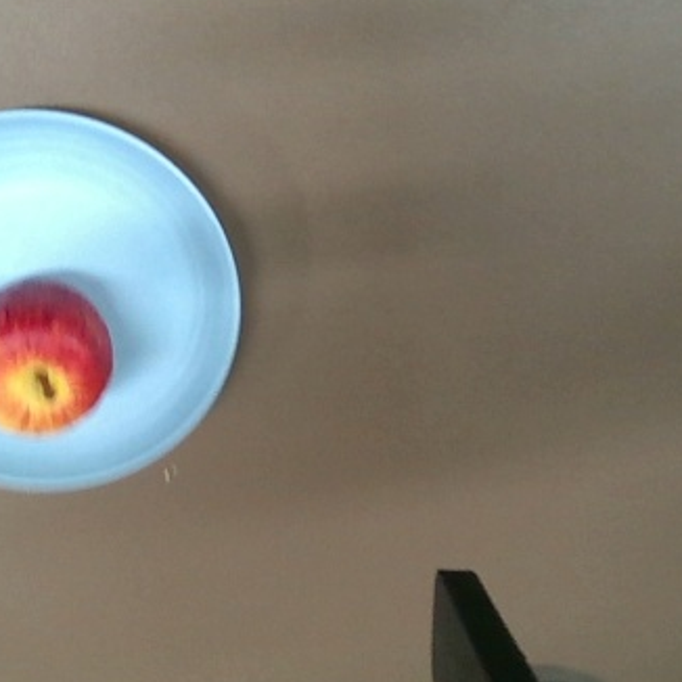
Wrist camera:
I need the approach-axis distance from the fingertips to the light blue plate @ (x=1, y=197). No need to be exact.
248 mm

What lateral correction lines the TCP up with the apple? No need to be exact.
Left 85 mm

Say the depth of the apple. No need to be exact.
371 mm

